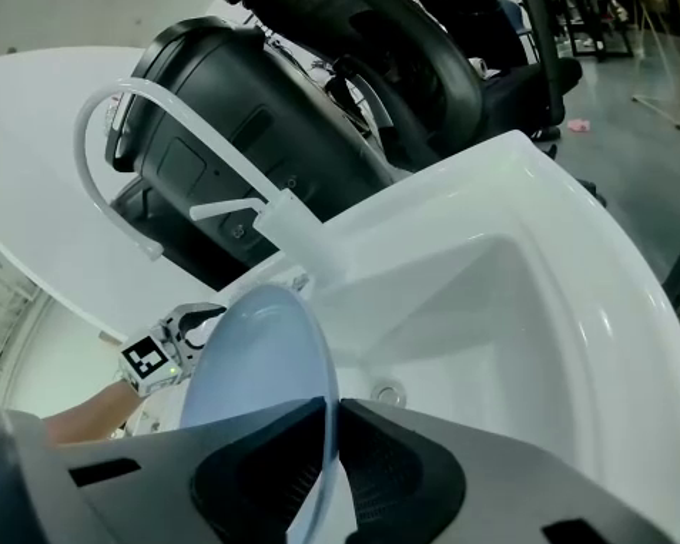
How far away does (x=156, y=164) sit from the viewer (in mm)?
479

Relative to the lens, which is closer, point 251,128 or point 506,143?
point 506,143

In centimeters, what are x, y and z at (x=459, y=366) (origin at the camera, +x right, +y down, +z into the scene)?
(15.8, 12.2, 24.6)

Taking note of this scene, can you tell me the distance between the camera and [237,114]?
0.422 metres

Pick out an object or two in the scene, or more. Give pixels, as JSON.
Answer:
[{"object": "dark office chair", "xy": [362, 23]}, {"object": "plate", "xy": [251, 361]}]

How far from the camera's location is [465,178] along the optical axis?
8.16 inches

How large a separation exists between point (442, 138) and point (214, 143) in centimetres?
46.5

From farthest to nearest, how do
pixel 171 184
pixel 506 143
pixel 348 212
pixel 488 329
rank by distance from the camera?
pixel 171 184 > pixel 348 212 > pixel 488 329 > pixel 506 143

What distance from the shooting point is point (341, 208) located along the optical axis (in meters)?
0.597

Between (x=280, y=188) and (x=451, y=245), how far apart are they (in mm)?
486

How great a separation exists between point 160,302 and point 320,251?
1.630 ft

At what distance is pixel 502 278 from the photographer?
180mm

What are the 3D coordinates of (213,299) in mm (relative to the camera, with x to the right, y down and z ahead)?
(-350, 73, 540)

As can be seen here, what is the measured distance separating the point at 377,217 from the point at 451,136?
0.323 m

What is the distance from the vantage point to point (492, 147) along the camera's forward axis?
0.615 feet

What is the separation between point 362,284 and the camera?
245 mm

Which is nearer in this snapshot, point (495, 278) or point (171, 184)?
point (495, 278)

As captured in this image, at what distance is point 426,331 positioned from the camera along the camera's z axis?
0.888 feet
